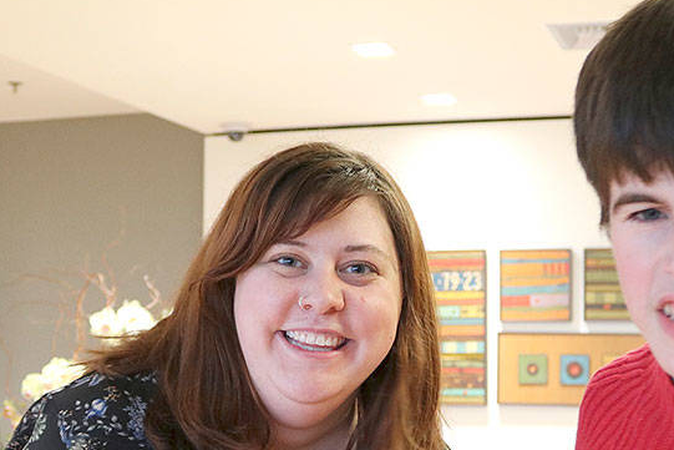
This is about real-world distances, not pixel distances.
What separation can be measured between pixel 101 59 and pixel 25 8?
33.5 inches

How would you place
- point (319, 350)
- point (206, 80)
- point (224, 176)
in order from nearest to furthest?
point (319, 350) < point (206, 80) < point (224, 176)

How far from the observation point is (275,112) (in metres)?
7.01

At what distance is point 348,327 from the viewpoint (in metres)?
1.49

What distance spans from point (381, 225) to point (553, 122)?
561cm

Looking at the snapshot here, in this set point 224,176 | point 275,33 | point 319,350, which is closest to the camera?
point 319,350

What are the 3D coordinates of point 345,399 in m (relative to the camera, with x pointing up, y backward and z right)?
(-0.23, -1.59, 0.01)

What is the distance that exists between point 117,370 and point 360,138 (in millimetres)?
5774

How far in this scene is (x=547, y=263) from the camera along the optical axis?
22.7 ft

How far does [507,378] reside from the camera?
274 inches

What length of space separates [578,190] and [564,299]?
0.62m

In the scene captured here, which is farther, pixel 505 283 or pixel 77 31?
pixel 505 283

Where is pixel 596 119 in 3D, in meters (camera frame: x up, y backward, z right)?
(0.08, -0.92, 0.19)

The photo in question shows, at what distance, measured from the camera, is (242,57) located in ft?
18.6

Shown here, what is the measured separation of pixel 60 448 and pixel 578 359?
222 inches

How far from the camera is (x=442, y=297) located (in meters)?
7.13

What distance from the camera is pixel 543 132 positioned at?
700 cm

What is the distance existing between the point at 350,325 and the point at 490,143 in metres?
5.69

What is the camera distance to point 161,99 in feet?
21.8

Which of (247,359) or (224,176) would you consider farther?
(224,176)

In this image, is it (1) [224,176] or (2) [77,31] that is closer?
(2) [77,31]

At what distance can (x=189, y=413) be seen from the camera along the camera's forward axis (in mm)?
1502

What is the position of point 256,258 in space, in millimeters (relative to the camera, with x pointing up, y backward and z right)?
(-42, -1525, -99)
